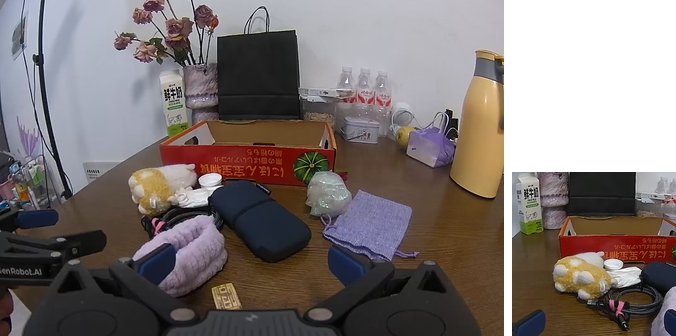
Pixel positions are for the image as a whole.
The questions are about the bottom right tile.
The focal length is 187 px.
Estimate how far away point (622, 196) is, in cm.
67.6
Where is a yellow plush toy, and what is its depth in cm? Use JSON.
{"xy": [580, 277], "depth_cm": 27.1}
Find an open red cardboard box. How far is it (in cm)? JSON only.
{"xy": [626, 248], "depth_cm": 40.5}
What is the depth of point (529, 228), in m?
0.641
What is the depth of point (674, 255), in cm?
42.5
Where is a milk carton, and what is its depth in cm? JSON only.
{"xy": [530, 204], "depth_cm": 61.0}
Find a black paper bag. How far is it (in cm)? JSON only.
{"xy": [602, 182], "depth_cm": 65.0}
